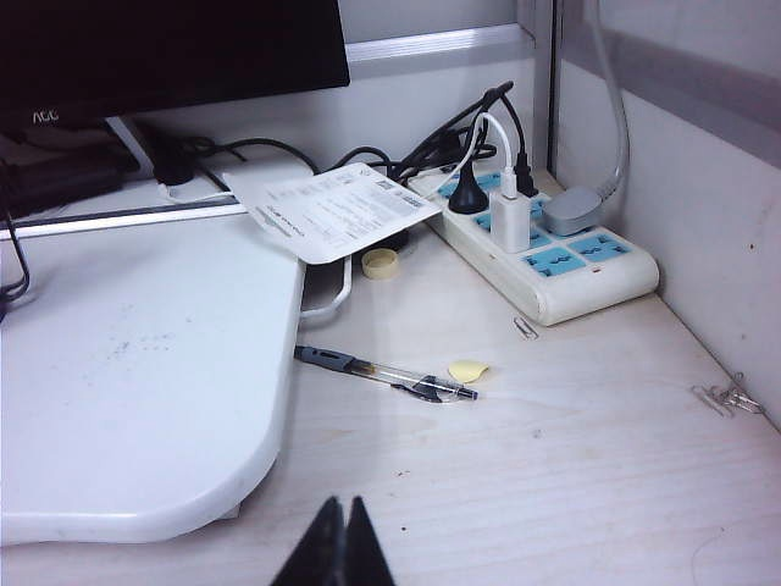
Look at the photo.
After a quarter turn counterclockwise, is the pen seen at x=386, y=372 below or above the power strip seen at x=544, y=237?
below
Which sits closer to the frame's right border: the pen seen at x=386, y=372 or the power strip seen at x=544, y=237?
the power strip
